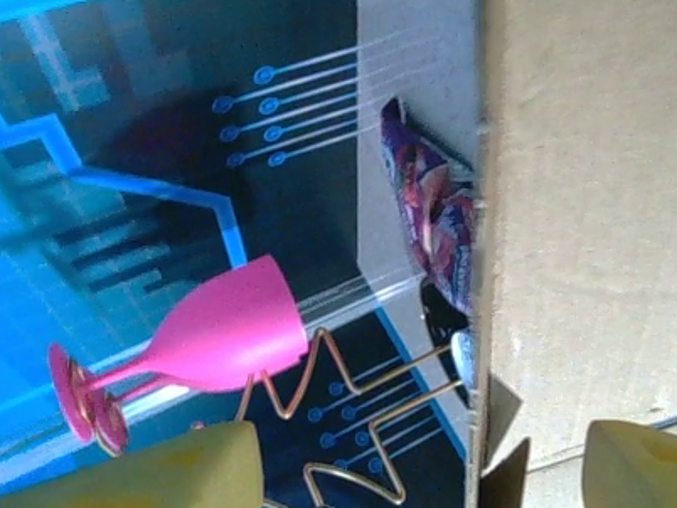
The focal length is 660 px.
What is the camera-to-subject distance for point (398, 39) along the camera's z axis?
1.577ft

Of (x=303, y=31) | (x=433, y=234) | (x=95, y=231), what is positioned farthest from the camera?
(x=95, y=231)

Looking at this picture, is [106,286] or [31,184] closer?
[31,184]

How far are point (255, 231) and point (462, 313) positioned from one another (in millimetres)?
283

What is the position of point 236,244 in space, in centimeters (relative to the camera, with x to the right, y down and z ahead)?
(-10.9, -1.1, 73.4)

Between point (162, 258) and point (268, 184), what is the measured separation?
134mm

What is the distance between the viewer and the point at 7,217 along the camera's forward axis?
56.7 cm

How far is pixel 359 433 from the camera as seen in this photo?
846 mm

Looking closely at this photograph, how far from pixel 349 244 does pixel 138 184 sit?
309 millimetres

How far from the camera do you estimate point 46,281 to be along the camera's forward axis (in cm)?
65.2

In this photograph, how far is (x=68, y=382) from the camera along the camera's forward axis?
0.481 m

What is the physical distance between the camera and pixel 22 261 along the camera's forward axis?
2.019 feet

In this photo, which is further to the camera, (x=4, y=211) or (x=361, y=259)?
(x=361, y=259)

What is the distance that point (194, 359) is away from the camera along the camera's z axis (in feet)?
1.641

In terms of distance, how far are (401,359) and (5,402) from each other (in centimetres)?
46.7

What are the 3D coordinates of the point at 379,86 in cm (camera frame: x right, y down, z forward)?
(3.6, -14.3, 55.5)

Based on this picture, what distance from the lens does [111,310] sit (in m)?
0.732

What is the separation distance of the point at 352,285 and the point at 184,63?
0.459 metres

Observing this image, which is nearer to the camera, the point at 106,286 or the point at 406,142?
the point at 406,142

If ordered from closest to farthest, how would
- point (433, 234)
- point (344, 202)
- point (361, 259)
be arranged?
point (433, 234) → point (344, 202) → point (361, 259)

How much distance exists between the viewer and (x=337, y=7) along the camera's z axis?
0.526 meters

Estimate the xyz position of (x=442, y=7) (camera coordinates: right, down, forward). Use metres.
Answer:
(0.065, -0.156, 0.402)

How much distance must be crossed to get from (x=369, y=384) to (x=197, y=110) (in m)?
0.461
